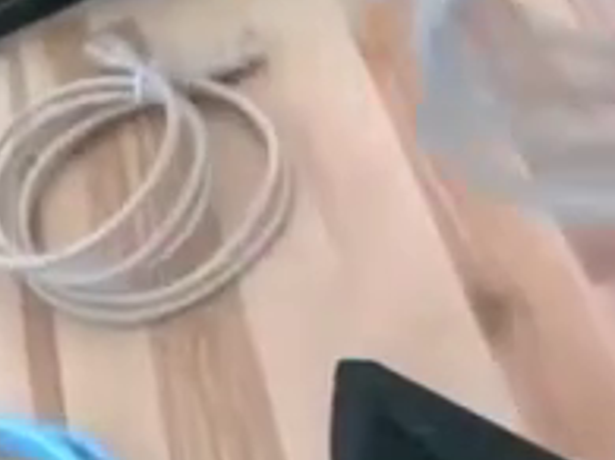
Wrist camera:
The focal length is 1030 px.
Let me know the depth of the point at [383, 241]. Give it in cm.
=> Approximately 46.2 cm
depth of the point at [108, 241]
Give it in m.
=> Approximately 0.499 m
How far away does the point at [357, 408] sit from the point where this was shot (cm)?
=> Approximately 10.0 cm
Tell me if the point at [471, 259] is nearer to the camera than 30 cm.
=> No
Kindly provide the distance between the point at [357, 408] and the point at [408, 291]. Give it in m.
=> Approximately 0.347 m
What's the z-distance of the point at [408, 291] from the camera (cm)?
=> Approximately 44.5 cm
